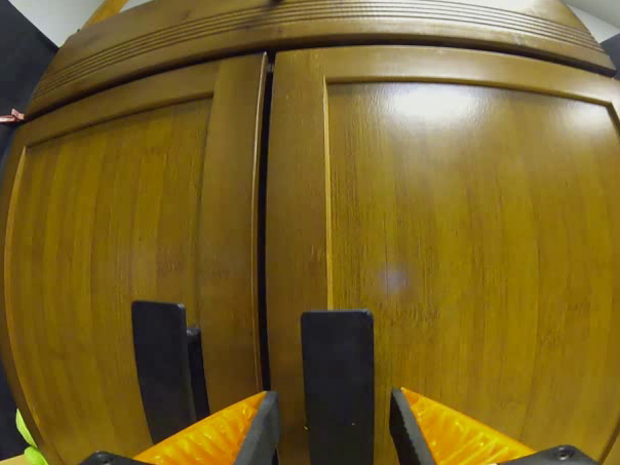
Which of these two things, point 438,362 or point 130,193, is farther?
point 130,193

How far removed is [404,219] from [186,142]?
0.141m

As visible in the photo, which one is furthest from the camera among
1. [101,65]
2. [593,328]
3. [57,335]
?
[101,65]

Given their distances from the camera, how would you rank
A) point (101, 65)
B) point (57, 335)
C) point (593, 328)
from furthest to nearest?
1. point (101, 65)
2. point (57, 335)
3. point (593, 328)

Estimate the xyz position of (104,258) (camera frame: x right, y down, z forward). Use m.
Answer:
(-0.137, 0.018, 0.187)

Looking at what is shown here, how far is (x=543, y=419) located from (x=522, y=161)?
175mm

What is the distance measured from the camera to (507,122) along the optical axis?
157mm

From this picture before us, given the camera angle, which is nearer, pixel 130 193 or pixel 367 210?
pixel 367 210

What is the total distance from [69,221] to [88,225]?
24 mm

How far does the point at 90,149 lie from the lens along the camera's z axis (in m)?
0.201

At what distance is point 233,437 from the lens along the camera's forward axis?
94 mm

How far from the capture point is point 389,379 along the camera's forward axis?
0.149 meters

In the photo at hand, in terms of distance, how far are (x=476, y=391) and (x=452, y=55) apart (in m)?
0.227

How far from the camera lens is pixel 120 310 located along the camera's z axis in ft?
0.595

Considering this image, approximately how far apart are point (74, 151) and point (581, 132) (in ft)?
1.189

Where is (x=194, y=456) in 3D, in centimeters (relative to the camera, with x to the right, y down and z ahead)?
(-3.9, 8.1, 7.9)

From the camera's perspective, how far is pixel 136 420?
0.169m

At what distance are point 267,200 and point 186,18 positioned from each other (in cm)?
21.4

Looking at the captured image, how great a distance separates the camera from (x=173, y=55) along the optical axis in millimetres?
200

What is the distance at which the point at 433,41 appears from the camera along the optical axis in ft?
0.575

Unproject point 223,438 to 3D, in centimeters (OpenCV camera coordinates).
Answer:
(-3.2, 8.2, 9.2)

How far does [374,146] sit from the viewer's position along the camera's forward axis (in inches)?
6.56

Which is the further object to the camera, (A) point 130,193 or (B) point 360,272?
(A) point 130,193
